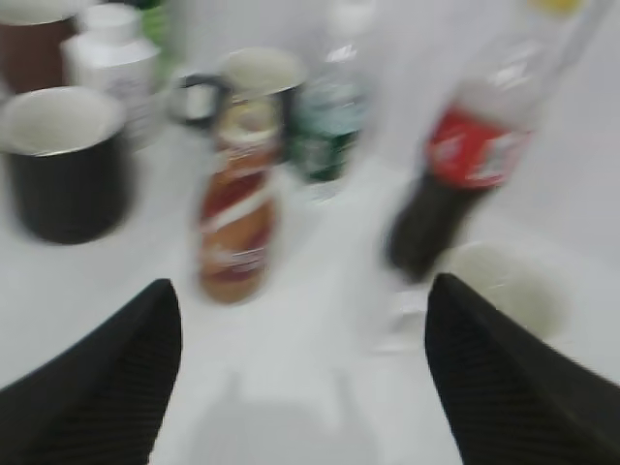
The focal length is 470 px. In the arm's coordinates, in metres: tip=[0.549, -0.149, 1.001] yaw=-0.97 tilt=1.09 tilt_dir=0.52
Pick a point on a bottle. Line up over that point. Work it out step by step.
Bottle: pixel (477, 142)
Spot straight below the gripper: (256, 457)
Error right in the image ≈ 0.108 m
Error up in the image ≈ 0.140 m
Image right, in the arm's axes = (cos(yaw), sin(yaw)) = (cos(-0.97), sin(-0.97)) = (0.565, -0.825)
Image up, in the arm's axes = (-sin(yaw), cos(yaw)) = (0.825, 0.565)
Move = error right · image right + error up · image up = 0.108 · (0.565, -0.825) + 0.140 · (0.825, 0.565) = (0.177, -0.010) m
Goal = tip + move = (0.549, -0.149) + (0.177, -0.010) = (0.726, -0.159) m
Length of the move = √(0.177² + (-0.010)²) = 0.177 m
Lined up before the move (within 0.02 m)? 0.177 ≥ 0.02, so no
